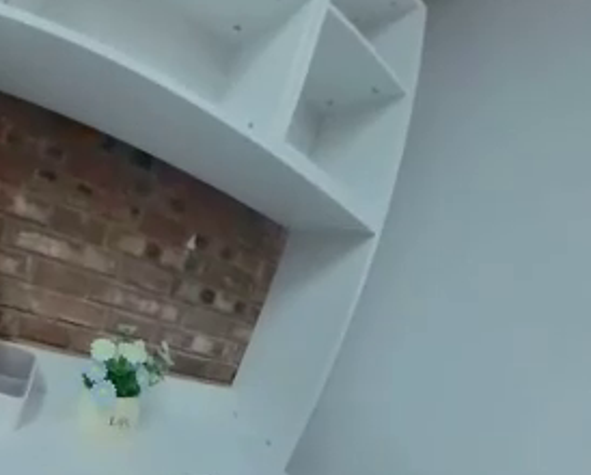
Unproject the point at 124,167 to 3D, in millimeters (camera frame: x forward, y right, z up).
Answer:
(614, -333, 160)

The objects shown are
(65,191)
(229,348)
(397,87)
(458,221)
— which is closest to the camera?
(65,191)

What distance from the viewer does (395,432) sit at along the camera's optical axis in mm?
745

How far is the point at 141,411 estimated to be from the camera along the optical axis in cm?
53.0

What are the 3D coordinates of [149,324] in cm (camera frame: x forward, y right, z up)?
(65.1, -31.5, -18.6)

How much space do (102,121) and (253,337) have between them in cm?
57.0

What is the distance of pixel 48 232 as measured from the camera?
0.506m

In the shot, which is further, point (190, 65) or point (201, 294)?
point (201, 294)

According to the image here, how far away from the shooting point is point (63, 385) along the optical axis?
44.4 centimetres

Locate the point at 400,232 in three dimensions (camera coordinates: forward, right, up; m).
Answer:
(1.019, 0.305, 0.021)

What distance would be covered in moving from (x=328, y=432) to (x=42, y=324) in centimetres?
81.3

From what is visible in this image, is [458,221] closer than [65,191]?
No

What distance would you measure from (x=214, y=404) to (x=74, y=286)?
0.426m

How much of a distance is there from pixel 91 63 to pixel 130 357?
0.387m

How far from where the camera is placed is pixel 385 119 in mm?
755

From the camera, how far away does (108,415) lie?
0.379 m

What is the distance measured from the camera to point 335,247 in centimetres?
72.5

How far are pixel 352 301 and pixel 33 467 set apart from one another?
596 mm

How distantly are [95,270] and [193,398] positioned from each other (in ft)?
1.183

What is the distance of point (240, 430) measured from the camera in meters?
0.652

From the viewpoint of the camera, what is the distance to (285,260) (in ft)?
2.654

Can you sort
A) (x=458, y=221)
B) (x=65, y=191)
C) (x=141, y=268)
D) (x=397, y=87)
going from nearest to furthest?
(x=65, y=191) < (x=141, y=268) < (x=397, y=87) < (x=458, y=221)

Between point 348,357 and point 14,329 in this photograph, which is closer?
point 14,329
